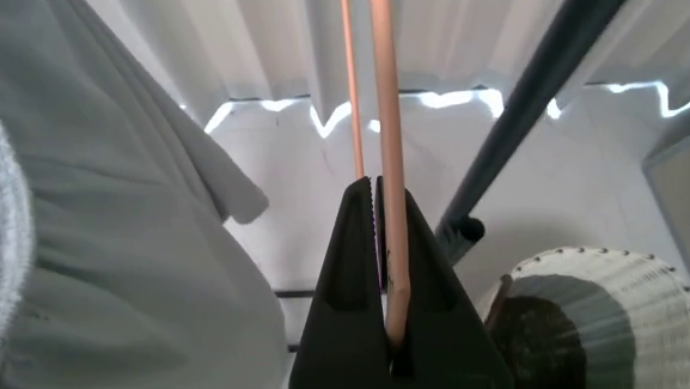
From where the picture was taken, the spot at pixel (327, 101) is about 4.1 feet away.
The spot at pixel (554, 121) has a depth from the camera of 4.2 feet.
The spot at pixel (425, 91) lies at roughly 4.3 feet from the camera.
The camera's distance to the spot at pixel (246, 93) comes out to 4.3 feet.
